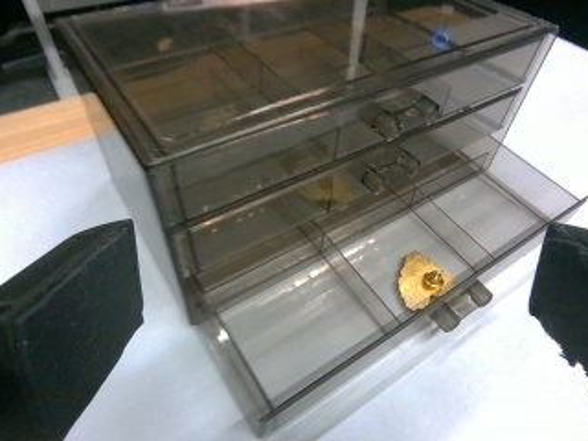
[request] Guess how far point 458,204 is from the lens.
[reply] 26.7 cm from the camera.
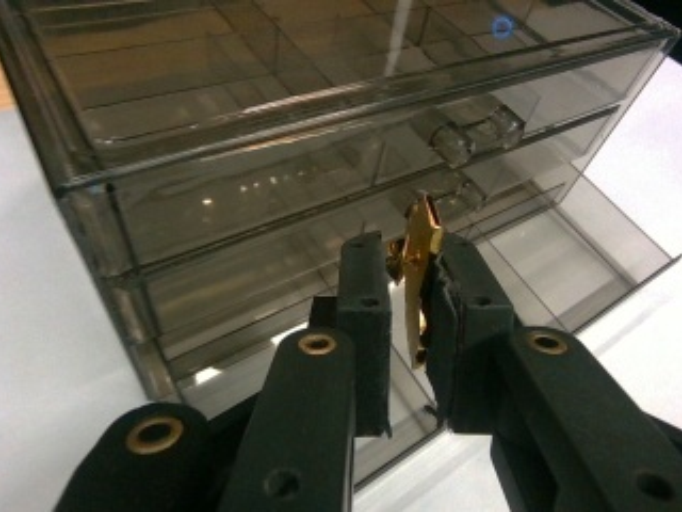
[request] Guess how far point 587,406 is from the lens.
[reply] 5.8 cm from the camera.
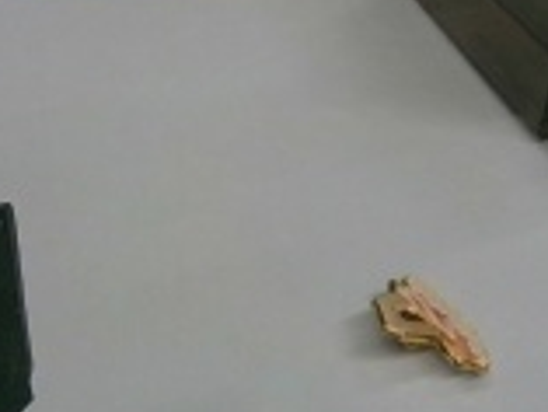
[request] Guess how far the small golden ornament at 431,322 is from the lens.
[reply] 21.0 cm from the camera.
